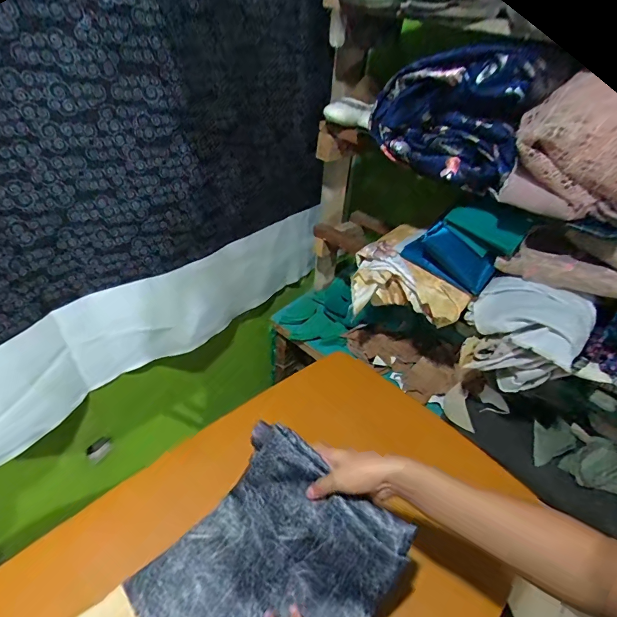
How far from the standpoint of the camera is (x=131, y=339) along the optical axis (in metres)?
0.84

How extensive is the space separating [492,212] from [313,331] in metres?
0.54

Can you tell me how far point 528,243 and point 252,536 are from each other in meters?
0.63

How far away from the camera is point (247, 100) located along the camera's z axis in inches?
30.70

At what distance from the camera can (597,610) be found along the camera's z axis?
0.33m

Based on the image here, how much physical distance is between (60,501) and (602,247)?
124.9 cm

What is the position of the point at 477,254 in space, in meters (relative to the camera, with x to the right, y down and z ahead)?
(0.311, -0.099, 0.699)

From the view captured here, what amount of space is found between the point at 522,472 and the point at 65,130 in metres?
1.02

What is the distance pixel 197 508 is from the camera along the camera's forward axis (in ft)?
2.38

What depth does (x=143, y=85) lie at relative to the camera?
0.58 meters

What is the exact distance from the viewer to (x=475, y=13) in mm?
622

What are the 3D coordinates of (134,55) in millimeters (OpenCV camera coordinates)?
(-256, -370, 558)

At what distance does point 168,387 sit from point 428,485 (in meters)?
0.85

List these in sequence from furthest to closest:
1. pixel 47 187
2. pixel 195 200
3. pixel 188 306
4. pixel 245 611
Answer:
pixel 188 306
pixel 195 200
pixel 47 187
pixel 245 611

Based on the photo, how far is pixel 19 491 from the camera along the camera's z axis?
32.46 inches

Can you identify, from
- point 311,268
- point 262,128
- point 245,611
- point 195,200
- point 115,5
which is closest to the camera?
point 245,611

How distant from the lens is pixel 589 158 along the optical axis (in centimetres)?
52.5

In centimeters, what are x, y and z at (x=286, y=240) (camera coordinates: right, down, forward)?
(-6.2, -19.0, 105.8)

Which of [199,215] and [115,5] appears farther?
[199,215]

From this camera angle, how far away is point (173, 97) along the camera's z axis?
2.048 ft

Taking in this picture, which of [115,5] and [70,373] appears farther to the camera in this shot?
[70,373]

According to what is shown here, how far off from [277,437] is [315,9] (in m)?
0.81
